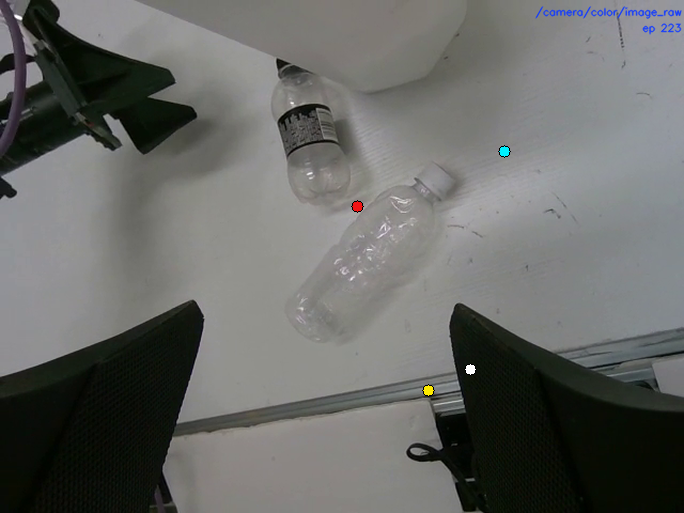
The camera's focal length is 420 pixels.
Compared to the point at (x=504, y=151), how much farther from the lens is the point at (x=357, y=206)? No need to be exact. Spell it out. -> Sixty millimetres
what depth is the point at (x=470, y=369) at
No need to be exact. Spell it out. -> One hundred twenty-three millimetres
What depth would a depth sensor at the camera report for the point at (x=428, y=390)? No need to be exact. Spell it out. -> Four hundred forty-six millimetres
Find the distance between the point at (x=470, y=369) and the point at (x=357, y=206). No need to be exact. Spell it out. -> Three hundred thirty-nine millimetres
